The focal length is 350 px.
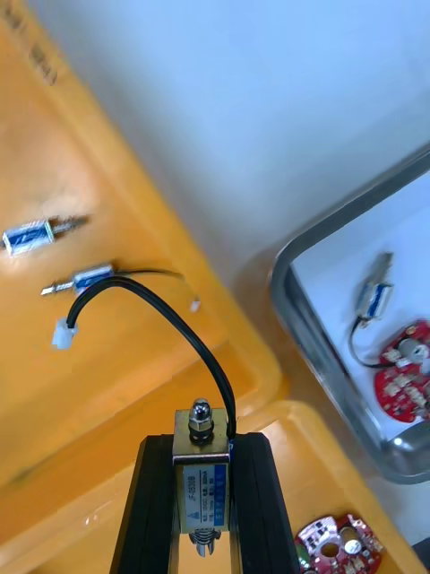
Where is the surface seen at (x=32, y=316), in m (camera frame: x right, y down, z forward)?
(-0.130, 0.028, 0.263)

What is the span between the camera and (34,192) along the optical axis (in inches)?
9.36

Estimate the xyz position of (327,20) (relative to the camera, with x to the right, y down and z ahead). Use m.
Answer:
(0.078, -0.167, 0.225)

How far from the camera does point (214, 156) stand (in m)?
0.244

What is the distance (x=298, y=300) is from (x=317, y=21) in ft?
0.622

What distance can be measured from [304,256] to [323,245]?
1.7 cm

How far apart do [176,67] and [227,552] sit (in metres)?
0.436

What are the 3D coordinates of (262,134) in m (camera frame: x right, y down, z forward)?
(0.038, -0.099, 0.242)

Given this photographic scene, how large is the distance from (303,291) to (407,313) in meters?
0.094

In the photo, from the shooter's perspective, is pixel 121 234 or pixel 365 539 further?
pixel 365 539

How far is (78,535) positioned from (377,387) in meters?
0.256

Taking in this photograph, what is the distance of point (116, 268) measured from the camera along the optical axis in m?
0.259

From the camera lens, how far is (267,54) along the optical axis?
22.8 centimetres

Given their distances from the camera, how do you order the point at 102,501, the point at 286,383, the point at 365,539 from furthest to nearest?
the point at 365,539 → the point at 286,383 → the point at 102,501

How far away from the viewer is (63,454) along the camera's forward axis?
296 mm

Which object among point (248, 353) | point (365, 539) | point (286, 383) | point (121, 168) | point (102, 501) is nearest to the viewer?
point (121, 168)

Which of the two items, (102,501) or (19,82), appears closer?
(19,82)

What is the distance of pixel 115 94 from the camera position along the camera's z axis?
22.8 cm

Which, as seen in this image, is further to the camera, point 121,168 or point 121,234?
point 121,234

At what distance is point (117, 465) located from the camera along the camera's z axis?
0.241 metres

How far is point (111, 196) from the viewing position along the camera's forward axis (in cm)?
24.4

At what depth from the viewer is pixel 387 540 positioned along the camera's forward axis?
27.3cm

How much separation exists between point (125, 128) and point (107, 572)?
0.414 metres
